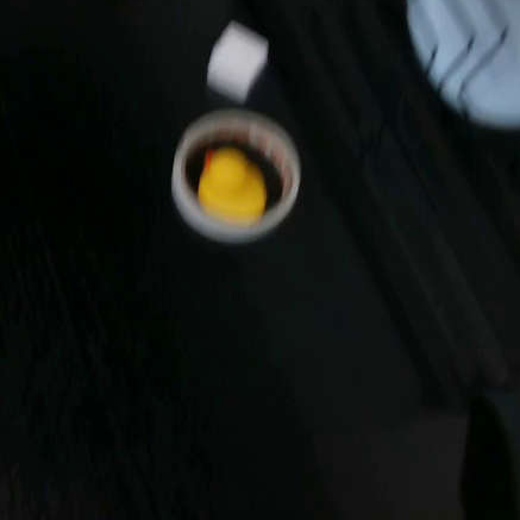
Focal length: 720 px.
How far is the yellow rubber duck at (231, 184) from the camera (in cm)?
50.8
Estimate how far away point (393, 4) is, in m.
0.582
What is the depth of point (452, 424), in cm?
50.8
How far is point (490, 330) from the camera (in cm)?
51.5
